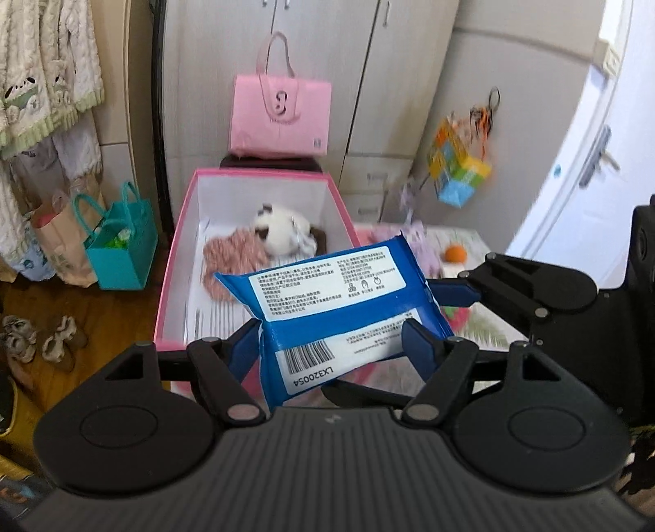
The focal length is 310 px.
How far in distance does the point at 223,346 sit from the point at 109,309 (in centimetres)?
127.0

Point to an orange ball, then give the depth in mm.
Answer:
[455, 255], 508 mm

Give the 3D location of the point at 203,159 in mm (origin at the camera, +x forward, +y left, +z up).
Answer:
(1011, 462, 336)

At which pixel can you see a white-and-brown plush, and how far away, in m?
[283, 233], 0.414 m

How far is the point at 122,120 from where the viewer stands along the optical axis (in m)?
0.879

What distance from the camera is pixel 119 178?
1023 mm

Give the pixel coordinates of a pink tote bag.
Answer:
[281,115]

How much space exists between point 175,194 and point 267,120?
0.482 m

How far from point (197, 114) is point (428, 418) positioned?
108.5cm

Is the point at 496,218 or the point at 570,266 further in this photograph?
the point at 570,266

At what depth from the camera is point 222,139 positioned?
0.989 m

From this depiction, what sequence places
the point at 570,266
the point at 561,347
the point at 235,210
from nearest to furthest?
the point at 561,347, the point at 235,210, the point at 570,266

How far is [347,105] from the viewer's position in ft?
3.456

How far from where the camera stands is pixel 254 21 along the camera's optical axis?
738 millimetres

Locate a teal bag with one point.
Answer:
(123,246)

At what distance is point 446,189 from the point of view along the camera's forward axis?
0.951 meters

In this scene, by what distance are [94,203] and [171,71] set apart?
528mm

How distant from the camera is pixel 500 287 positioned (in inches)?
6.40

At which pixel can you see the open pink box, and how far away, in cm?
[168,287], 25.2 cm

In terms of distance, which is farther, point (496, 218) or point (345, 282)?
point (496, 218)

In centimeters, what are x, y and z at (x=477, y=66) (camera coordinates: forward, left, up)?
(88.8, -54.7, 69.2)

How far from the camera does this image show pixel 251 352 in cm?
12.3
